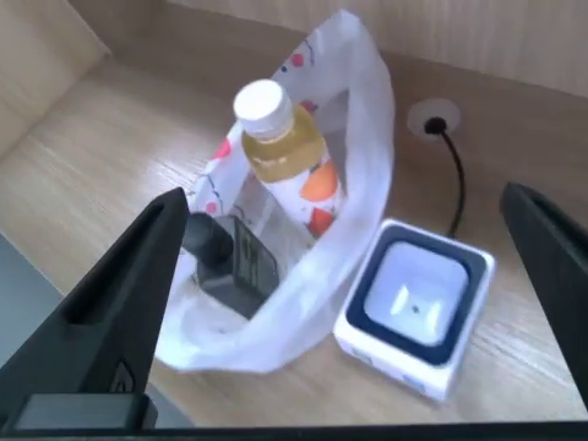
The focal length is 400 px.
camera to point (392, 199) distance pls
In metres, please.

0.389

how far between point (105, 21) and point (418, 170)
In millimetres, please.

564

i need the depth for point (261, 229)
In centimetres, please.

41.1

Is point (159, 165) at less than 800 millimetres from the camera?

Yes

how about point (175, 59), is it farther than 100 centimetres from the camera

No

